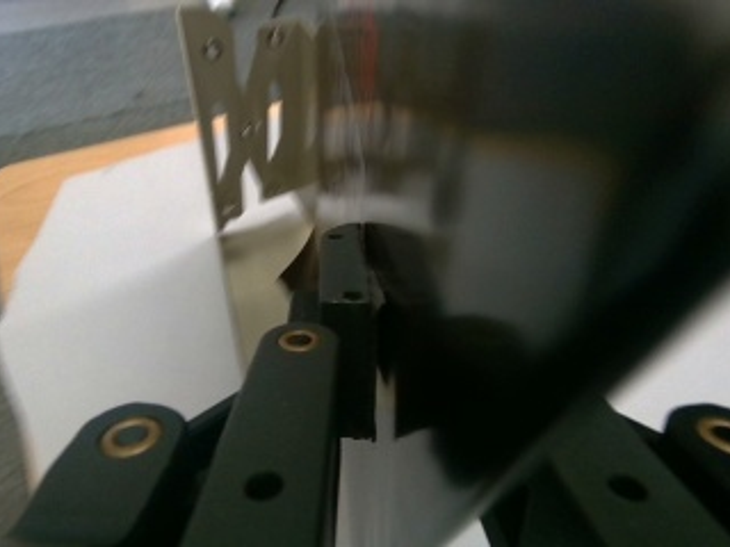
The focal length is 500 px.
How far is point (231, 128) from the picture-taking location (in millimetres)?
270

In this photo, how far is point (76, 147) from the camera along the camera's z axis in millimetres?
1141

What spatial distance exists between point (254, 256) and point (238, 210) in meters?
0.033

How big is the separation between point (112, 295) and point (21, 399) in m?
0.080

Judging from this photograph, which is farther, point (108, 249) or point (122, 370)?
point (108, 249)

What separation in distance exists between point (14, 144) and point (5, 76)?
24.3cm

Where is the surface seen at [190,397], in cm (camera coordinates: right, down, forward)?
(-10.6, 7.5, 29.4)

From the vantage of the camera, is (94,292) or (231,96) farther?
(94,292)

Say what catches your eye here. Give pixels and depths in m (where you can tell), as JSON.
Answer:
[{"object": "glossy magazine", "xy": [548, 229]}, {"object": "rack", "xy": [256, 126], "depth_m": 0.283}]

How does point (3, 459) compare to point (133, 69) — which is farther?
point (133, 69)

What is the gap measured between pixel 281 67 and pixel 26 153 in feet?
3.738

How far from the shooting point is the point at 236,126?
0.887 ft

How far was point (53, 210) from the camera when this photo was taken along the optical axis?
0.349 m

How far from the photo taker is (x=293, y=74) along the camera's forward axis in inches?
10.61

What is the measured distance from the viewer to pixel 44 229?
1.116 feet

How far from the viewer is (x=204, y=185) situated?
377 mm

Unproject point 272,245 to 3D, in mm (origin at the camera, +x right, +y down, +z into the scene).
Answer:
(-66, -20, 347)

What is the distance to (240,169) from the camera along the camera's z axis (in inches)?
11.81
